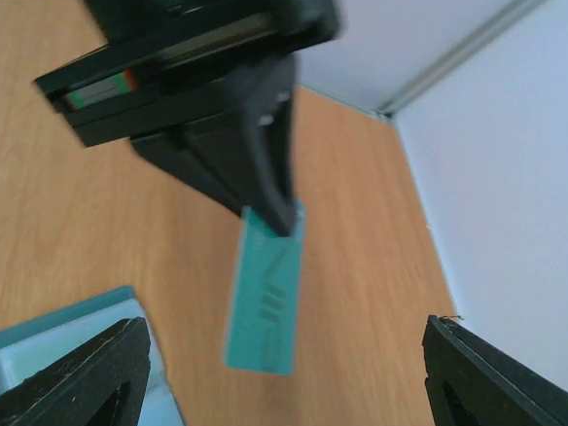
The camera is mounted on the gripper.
Give the depth of the point at (464, 243) relative to the camera. Report lengths in millimeters. Roughly is fine. Answer: It's about 639 millimeters away.
What distance is the point at (228, 255) from the camera at (millimeters)? Roughly is fine. Answer: Roughly 401 millimeters.
From the camera's point of view, which is nearer: the point at (326, 60) or the point at (43, 53)? Answer: Pretty sure it's the point at (43, 53).
The point at (83, 13) closer than 600 millimeters to the lens? (Y/N) Answer: Y
what is distance of the point at (62, 190) to the camera
Report lengths in millimeters. Roughly is fine. Answer: That's 328 millimeters.
Say whether the point at (430, 6) is located less than 300 millimeters from the camera that shot this. (Y/N) Answer: N
how far between the point at (62, 190) and the point at (464, 243)
Report lengths in millimeters. Roughly is fine. Answer: That's roughly 588 millimeters.
